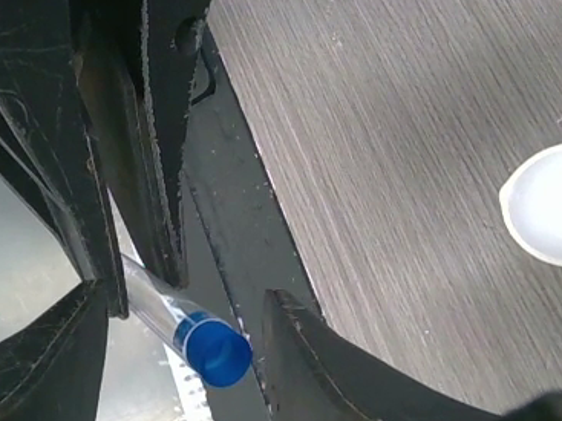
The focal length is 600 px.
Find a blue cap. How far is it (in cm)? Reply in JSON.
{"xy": [216, 349], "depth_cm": 13.0}
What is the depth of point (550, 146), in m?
0.339
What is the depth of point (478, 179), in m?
0.357
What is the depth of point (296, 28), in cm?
43.0
